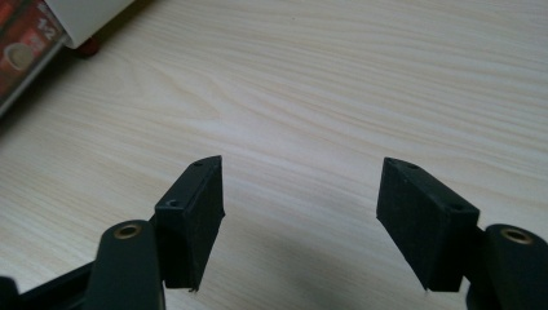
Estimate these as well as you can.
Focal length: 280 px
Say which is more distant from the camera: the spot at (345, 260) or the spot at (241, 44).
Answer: spot at (241, 44)
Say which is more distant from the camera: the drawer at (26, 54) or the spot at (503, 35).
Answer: spot at (503, 35)
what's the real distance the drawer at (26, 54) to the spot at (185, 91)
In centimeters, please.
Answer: 8.7
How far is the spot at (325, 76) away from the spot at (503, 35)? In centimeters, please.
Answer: 15.2
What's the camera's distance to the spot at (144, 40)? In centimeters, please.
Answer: 21.2
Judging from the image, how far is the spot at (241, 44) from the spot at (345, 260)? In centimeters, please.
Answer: 16.5
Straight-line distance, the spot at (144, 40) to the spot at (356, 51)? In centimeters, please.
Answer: 16.0
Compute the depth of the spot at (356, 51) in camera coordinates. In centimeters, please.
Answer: 20.8
